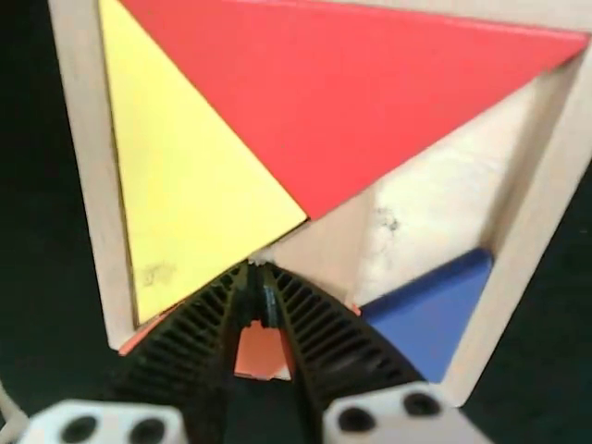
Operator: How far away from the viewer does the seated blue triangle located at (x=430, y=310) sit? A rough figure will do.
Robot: Roughly 12 cm from the viewpoint.
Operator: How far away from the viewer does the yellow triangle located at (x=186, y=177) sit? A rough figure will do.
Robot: Roughly 11 cm from the viewpoint.
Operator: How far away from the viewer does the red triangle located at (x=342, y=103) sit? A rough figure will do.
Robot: Roughly 9 cm from the viewpoint.
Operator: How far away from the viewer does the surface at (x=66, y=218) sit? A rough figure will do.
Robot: Roughly 12 cm from the viewpoint.
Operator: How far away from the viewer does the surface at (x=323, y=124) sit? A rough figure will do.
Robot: Roughly 10 cm from the viewpoint.
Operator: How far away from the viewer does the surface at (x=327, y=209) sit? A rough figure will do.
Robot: Roughly 11 cm from the viewpoint.
